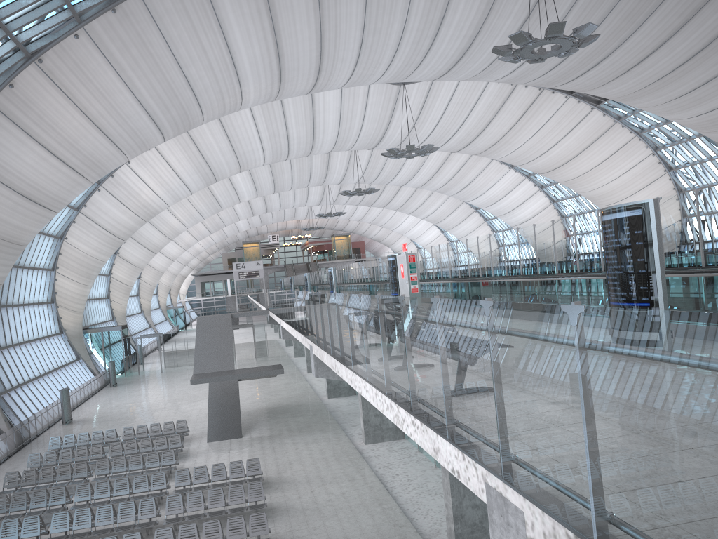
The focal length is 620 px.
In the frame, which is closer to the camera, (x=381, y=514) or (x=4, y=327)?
(x=381, y=514)

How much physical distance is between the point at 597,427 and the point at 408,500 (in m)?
15.9

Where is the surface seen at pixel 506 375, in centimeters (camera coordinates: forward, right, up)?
(346, 82, -59)

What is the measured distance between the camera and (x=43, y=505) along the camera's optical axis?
18078 millimetres

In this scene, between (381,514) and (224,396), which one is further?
(224,396)

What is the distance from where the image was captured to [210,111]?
30364 mm

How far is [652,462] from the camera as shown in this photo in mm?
2261

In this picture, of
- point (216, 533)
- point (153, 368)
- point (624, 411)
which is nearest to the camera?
point (624, 411)

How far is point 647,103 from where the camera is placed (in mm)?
37444

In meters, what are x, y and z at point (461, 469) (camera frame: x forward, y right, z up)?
(4.41, 0.72, -1.42)

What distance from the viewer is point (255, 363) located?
50365 millimetres

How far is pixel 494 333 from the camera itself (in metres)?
3.57

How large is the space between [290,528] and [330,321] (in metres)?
8.32

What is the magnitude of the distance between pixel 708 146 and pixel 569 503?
160 ft

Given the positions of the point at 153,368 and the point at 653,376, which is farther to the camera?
the point at 153,368

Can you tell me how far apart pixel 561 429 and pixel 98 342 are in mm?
51662

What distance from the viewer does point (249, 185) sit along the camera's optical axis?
63.5 meters

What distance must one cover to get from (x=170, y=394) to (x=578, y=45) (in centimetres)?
3024

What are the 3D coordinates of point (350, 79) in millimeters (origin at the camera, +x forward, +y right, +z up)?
(32727, -461, 9983)

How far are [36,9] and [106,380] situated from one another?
1270 inches

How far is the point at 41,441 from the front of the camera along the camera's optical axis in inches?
1135

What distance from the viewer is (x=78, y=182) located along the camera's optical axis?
28691 millimetres

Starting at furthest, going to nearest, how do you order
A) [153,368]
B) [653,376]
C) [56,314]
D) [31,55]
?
[153,368], [56,314], [31,55], [653,376]
